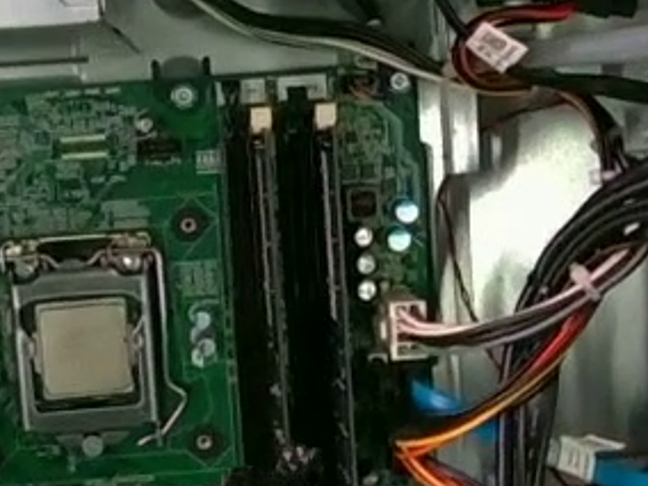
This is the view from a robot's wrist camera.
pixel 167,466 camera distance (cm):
31.6
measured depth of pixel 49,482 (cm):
31.1
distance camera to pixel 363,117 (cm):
30.9
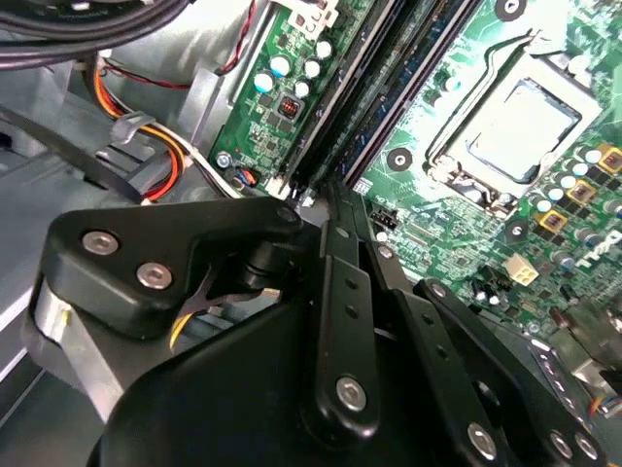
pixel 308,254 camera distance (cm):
11.5
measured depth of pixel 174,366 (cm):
6.3
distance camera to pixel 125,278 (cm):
7.0
